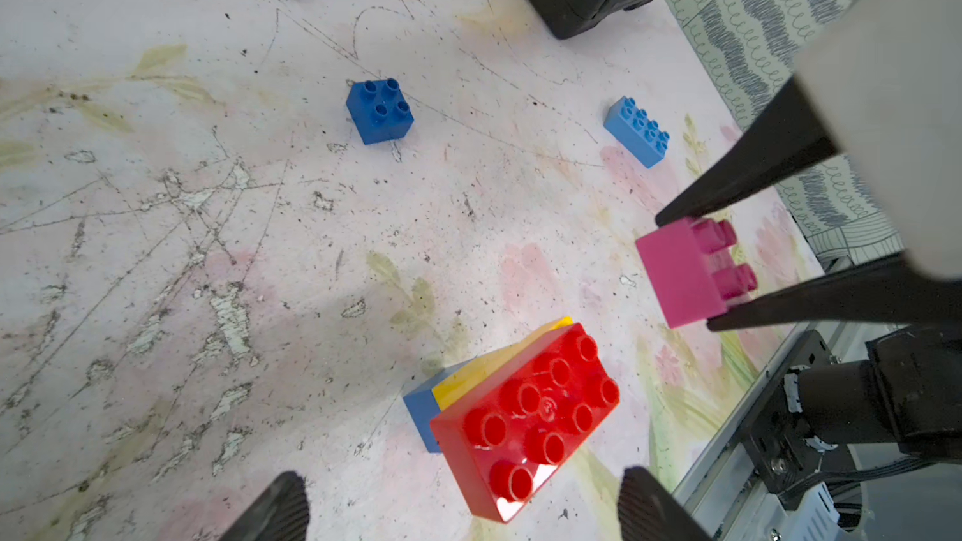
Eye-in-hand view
[request] If a box is put right beside the dark blue square brick near x=380, y=111 on its left-hand side in the picture, is it horizontally closer to the pink square lego brick near x=695, y=276 than the dark blue square brick near x=380, y=111 is?
[reply] No.
[request] If a person looks straight into the lens, is the pink square lego brick near x=695, y=276 on their right side relative to the dark blue square brick near x=380, y=111?
[reply] No.
[request] If a depth cutoff kept only the closer of the dark blue square brick near x=380, y=111 and the pink square lego brick near x=695, y=276, would the dark blue square brick near x=380, y=111 be kept?
[reply] No.
[request] After a quarter turn clockwise of the image, which of the pink square lego brick near x=695, y=276 or the dark blue square brick near x=380, y=111 lies closer to the right edge?
[reply] The dark blue square brick.
